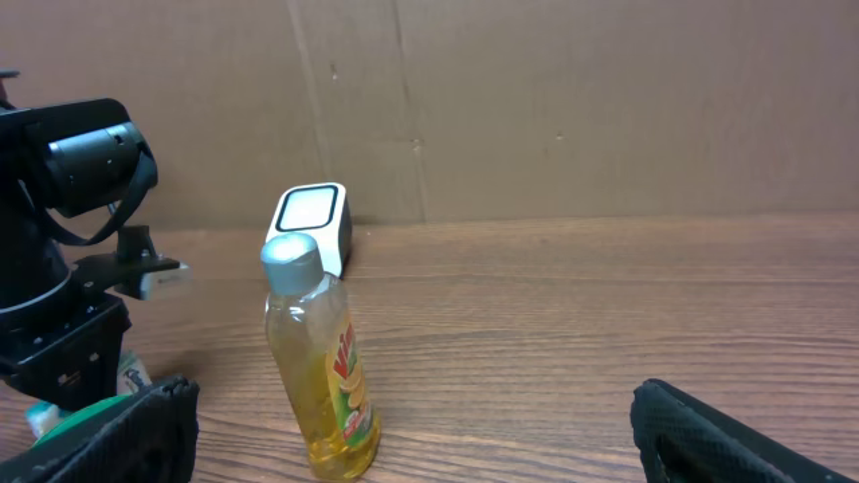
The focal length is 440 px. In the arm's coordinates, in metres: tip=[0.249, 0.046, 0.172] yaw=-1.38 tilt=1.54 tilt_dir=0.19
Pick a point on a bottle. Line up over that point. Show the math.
Bottle: pixel (309, 321)
Where the gripper would land: below the picture
Offset right in the picture: about -0.073 m
Offset up in the picture: about 0.126 m
Picture right, in the arm's axes = (cos(yaw), sin(yaw)) = (cos(-1.38), sin(-1.38)) = (0.190, -0.982)
Picture up, in the arm's axes = (-sin(yaw), cos(yaw)) = (0.982, 0.190)
Move = offset right * picture right + offset up * picture up = -0.073 * (0.190, -0.982) + 0.126 * (0.982, 0.190) = (0.110, 0.096) m
New position = tip + move = (0.249, 0.046) + (0.110, 0.096) = (0.359, 0.142) m
Length of the move = sqrt(0.110^2 + 0.096^2) = 0.146 m
Lined up before the move (within 0.02 m)? 0.146 >= 0.02, so no
